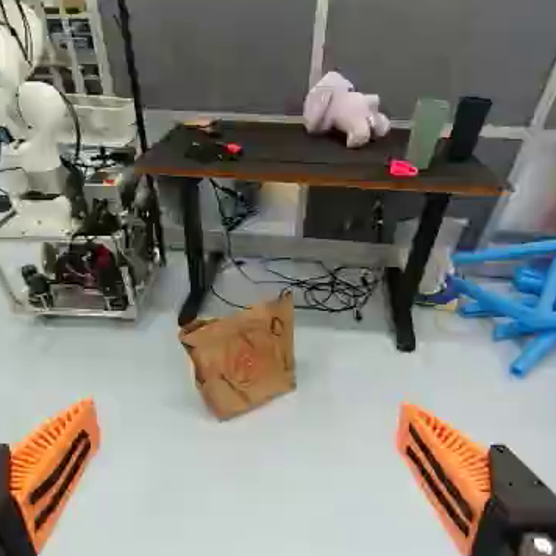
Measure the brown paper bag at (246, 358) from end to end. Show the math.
Actual span ≈ 34.0 cm
Edge pixels: (193, 375), (292, 345)
Apparent span = √((292 - 193)² + (375 - 345)²) = 103 px
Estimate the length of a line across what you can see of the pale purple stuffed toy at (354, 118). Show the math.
Actual span ≈ 30.3 cm
Edge pixels: (308, 95), (385, 133)
Apparent span = √((385 - 308)² + (133 - 95)²) = 86 px
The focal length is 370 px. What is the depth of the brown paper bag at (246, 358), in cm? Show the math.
Depth = focal length × actual span / apparent span = 370 × 34.0 / 103 = 122.1 cm
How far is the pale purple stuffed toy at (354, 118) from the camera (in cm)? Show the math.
Depth = focal length × actual span / apparent span = 370 × 30.3 / 86 = 130.4 cm
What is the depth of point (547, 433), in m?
1.18
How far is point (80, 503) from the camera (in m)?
1.00
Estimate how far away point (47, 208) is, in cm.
121.3
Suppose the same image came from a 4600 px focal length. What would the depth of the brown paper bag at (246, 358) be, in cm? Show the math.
Depth = focal length × actual span / apparent span = 4600 × 34.0 / 103 = 1518.4 cm
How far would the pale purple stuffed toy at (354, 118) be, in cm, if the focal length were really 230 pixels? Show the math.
Depth = focal length × actual span / apparent span = 230 × 30.3 / 86 = 81.0 cm
